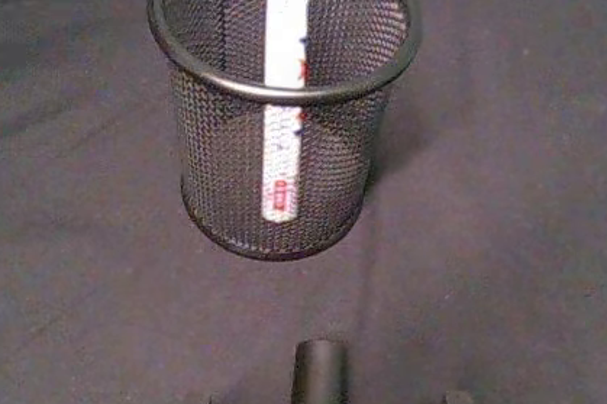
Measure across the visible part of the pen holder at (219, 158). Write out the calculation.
Real size: about 7.8 cm
Opposite edges: (176, 112), (406, 68)
Size in pixels = sqrt((406 - 176)^2 + (112 - 68)^2) = 234 px
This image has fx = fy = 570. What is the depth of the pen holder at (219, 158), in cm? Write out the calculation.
Distance = focal length * real size / size in pixels = 570 * 7.8 / 234 = 19.0 cm
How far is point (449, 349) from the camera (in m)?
0.225
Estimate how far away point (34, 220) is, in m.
0.240
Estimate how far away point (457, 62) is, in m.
0.324
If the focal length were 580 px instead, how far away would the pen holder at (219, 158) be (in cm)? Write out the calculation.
Distance = focal length * real size / size in pixels = 580 * 7.8 / 234 = 19.3 cm
